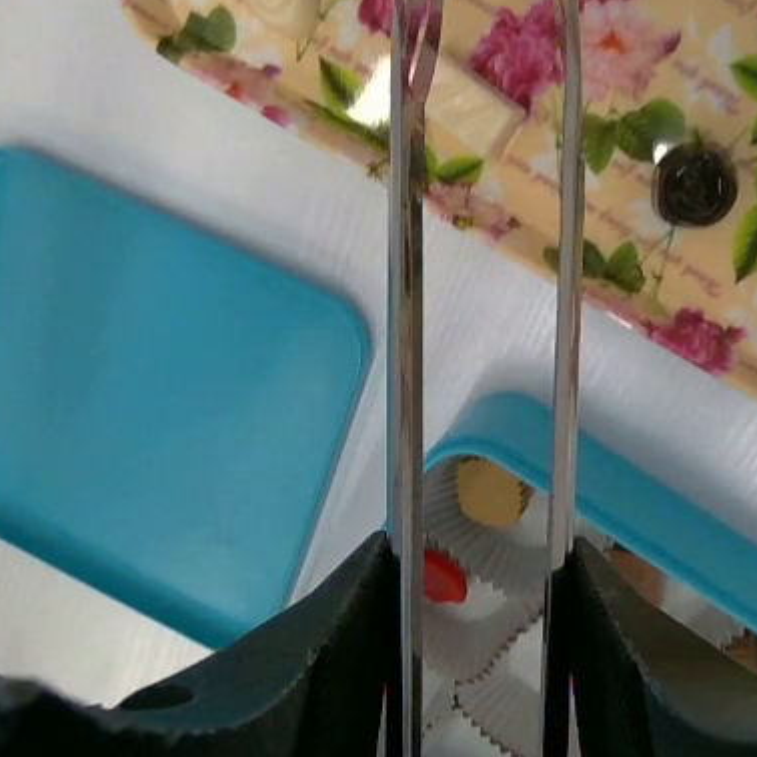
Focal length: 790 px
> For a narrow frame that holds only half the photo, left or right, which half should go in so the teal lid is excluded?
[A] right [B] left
A
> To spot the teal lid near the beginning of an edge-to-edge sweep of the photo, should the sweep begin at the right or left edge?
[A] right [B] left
B
